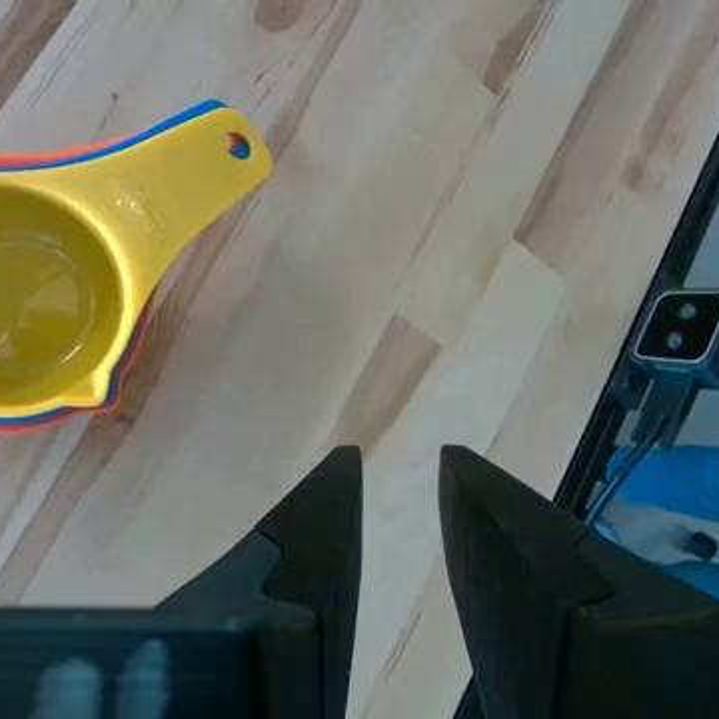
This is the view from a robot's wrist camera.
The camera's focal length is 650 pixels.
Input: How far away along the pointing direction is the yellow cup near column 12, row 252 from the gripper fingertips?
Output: 11.9 cm
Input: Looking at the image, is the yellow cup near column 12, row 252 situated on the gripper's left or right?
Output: Left
